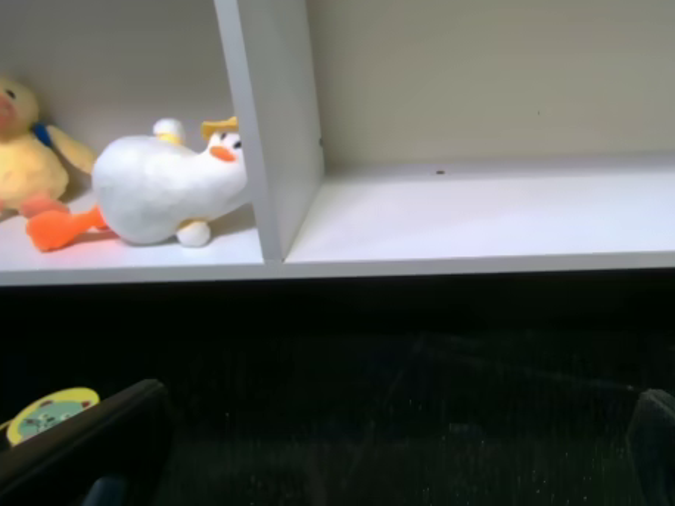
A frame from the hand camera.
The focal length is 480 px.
**To aim at the rattle drum seen at (34, 416), where should the TCP go, across and up or down (m)? Reply in plain English.**
Correction is 0.235 metres to the left and 0.165 metres down.

